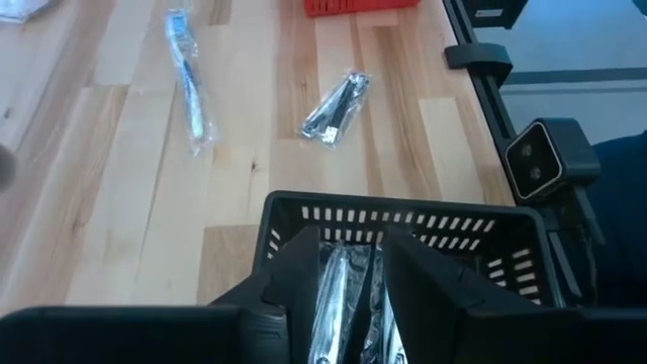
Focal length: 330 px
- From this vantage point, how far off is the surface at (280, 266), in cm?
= 7.3
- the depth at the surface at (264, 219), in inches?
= 7.2
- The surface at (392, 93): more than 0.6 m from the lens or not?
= no
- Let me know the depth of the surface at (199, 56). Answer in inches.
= 12.8
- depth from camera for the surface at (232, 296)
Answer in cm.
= 6.0
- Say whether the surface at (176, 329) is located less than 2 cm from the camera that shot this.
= no
